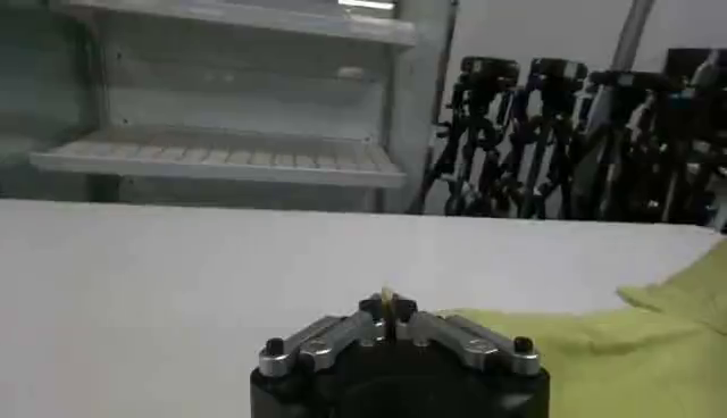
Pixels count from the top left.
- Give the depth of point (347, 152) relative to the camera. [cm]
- It's about 117.8 cm away.
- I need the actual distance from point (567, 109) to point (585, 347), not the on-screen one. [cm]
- Close to 109.3 cm.
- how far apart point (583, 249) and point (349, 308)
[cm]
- approx 39.1 cm
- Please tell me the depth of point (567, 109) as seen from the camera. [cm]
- It's about 120.3 cm away.
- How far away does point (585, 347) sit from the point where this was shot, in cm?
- Point (585, 347) sits about 32.1 cm away.
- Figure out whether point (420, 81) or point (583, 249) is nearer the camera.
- It looks like point (583, 249) is nearer.
